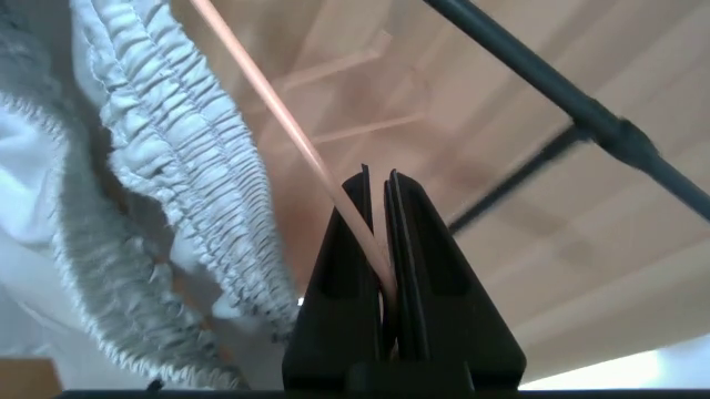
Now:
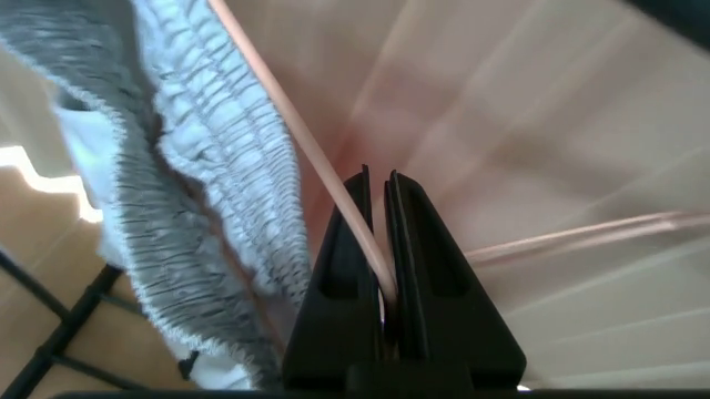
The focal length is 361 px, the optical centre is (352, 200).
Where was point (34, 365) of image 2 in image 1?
out of view
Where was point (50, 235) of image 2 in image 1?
out of view
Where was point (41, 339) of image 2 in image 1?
out of view
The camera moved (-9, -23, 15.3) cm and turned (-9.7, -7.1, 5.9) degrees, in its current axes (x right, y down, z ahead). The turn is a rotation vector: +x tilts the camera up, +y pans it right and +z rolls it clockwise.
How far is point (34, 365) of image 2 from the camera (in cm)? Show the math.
Match in image 1: out of view, so can't triangulate
Estimated depth: about 75.1 cm
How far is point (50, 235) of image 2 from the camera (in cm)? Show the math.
Match in image 1: out of view, so can't triangulate
Estimated depth: about 85.9 cm
